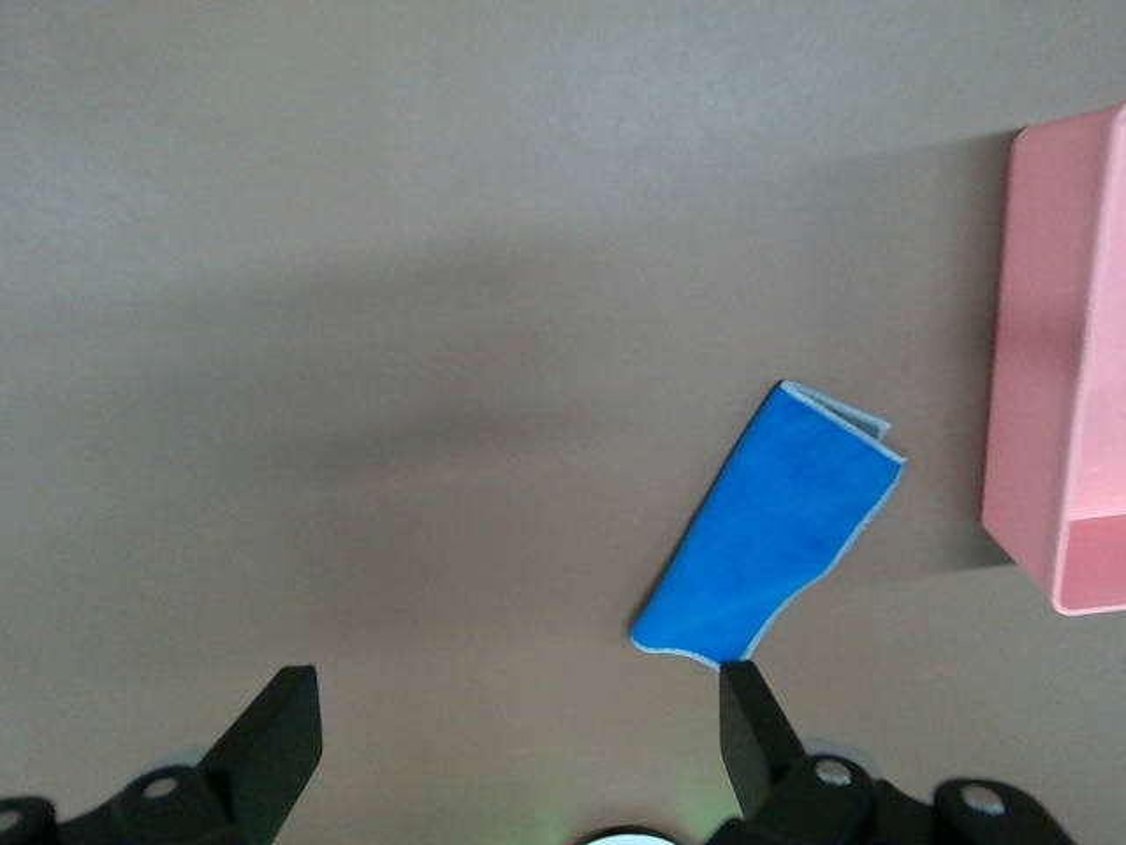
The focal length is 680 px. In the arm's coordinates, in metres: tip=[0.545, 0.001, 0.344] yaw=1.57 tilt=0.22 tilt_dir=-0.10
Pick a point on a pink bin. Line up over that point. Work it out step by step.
Pink bin: pixel (1052, 509)
Going straight down, the gripper lands at: (557, 348)
Offset right in the picture: about 0.323 m
Offset up in the picture: about -0.089 m
Picture right, in the arm's axes = (cos(yaw), sin(yaw)) = (cos(1.57), sin(1.57)) = (0.001, 1.000)
Picture up, in the arm's axes = (-sin(yaw), cos(yaw)) = (-1.000, 0.001)
Move = offset right * picture right + offset up * picture up = 0.323 * (0.001, 1.000) + (-0.089) * (-1.000, 0.001) = (0.089, 0.323) m
Goal = tip + move = (0.545, 0.001) + (0.089, 0.323) = (0.634, 0.324) m
Length of the move = sqrt(0.089^2 + 0.323^2) = 0.335 m
Already lined up (within 0.02 m)? 0.335 >= 0.02, so no
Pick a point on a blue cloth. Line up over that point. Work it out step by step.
Blue cloth: pixel (806, 476)
Going straight down, the gripper lands at: (557, 348)
Offset right in the picture: about 0.189 m
Offset up in the picture: about -0.099 m
Picture right, in the arm's axes = (cos(yaw), sin(yaw)) = (cos(1.57), sin(1.57)) = (0.001, 1.000)
Picture up, in the arm's axes = (-sin(yaw), cos(yaw)) = (-1.000, 0.001)
Move = offset right * picture right + offset up * picture up = 0.189 * (0.001, 1.000) + (-0.099) * (-1.000, 0.001) = (0.099, 0.189) m
Goal = tip + move = (0.545, 0.001) + (0.099, 0.189) = (0.644, 0.190) m
Length of the move = sqrt(0.099^2 + 0.189^2) = 0.213 m
Already lined up (within 0.02 m)? 0.213 >= 0.02, so no
